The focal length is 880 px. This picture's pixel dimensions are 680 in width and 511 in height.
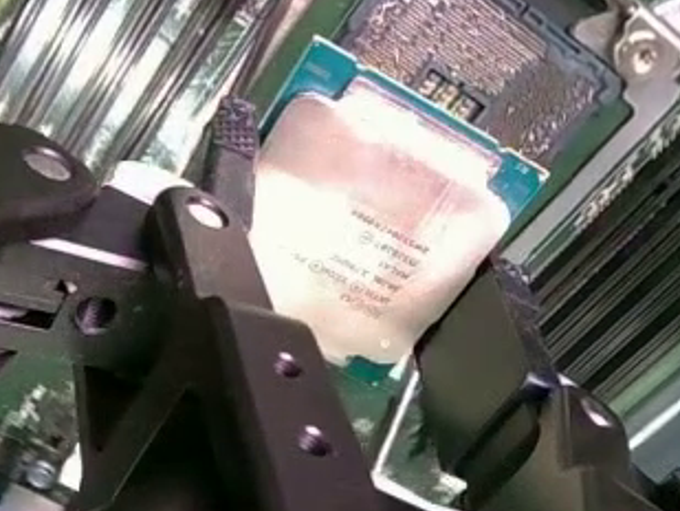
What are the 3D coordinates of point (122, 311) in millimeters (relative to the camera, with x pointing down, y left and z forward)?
(7, 26, 104)

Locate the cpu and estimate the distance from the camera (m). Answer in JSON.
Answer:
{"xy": [399, 214], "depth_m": 0.144}

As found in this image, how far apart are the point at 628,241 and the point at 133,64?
11.1 centimetres

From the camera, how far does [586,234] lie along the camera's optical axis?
19.3 cm

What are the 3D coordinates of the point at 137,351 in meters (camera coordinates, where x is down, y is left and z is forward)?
(0.012, 0.025, 0.108)

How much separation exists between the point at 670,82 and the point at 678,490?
0.090 m

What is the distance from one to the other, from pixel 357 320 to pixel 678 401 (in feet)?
0.325

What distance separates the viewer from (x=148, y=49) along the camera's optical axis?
6.57 inches

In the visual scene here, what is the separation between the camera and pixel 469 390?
0.451 ft

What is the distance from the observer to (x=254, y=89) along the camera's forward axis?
0.172m

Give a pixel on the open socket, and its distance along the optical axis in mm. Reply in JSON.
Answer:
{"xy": [478, 25], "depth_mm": 166}

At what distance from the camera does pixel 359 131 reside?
13.8cm

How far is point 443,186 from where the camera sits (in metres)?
0.143

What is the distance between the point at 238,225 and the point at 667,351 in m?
0.134

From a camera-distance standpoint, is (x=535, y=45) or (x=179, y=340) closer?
(x=179, y=340)

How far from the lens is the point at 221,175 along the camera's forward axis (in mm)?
127

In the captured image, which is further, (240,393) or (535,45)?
(535,45)

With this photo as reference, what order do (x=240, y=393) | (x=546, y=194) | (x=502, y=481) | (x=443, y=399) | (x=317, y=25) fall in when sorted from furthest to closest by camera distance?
(x=546, y=194) → (x=317, y=25) → (x=443, y=399) → (x=502, y=481) → (x=240, y=393)

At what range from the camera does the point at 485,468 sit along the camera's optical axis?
0.412ft
